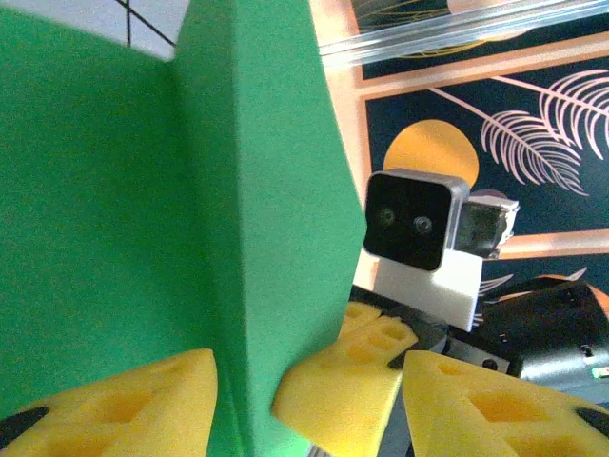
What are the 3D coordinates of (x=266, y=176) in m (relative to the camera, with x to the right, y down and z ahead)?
(-0.009, -0.013, 0.090)

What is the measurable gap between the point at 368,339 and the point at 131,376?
85mm

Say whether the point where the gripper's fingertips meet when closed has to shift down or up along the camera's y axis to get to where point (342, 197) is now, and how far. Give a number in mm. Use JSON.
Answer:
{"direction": "up", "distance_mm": 44}

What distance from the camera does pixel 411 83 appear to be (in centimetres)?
76.8

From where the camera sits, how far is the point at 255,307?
100 mm

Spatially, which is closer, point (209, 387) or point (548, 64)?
point (209, 387)

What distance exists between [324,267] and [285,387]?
3.8 centimetres

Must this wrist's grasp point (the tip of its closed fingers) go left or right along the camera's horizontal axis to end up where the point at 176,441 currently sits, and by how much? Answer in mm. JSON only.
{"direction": "left", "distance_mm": 24}

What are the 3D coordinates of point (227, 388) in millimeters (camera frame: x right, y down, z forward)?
(-24, 50, 119)

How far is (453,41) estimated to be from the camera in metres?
0.730

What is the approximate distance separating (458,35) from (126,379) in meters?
0.838

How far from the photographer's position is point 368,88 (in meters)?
0.790

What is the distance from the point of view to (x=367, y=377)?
0.113 meters

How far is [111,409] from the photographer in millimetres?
71

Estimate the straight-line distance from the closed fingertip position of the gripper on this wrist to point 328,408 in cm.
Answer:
2.6

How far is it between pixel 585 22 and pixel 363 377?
0.870 metres

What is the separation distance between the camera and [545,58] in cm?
70.1

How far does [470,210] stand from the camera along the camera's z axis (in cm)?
16.4

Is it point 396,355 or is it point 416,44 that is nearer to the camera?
point 396,355

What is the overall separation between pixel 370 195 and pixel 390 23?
66.6 centimetres

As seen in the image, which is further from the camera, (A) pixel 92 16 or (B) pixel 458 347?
(A) pixel 92 16

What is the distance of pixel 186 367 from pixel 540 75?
2.774 ft

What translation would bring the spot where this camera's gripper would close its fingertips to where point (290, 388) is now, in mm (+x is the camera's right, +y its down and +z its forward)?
(-5, 13, 19)

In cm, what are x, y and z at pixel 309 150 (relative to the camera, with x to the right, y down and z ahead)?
(0.2, -2.0, 9.4)

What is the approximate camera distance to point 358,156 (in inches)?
31.06

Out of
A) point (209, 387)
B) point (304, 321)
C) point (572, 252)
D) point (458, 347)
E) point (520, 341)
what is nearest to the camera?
point (209, 387)

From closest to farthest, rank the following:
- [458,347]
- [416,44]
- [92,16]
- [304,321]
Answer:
[304,321]
[458,347]
[92,16]
[416,44]
